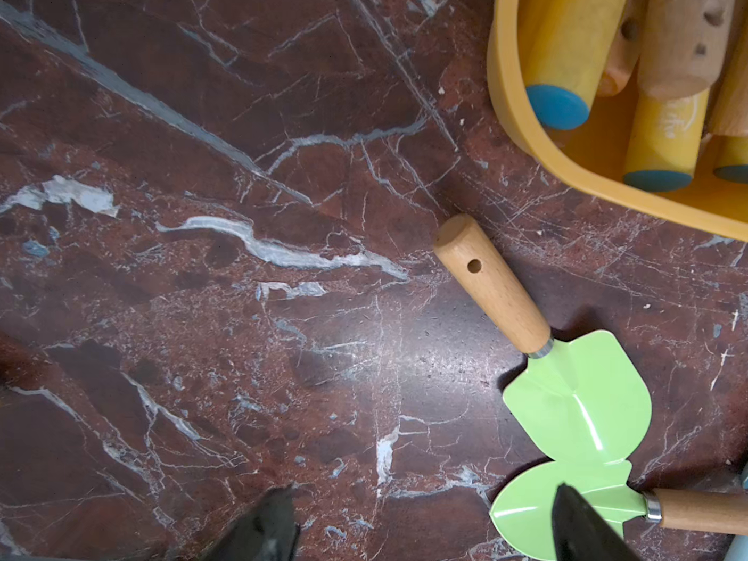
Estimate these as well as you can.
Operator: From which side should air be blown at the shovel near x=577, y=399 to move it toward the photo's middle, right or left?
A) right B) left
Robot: A
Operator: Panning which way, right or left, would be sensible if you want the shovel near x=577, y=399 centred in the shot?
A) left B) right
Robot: B
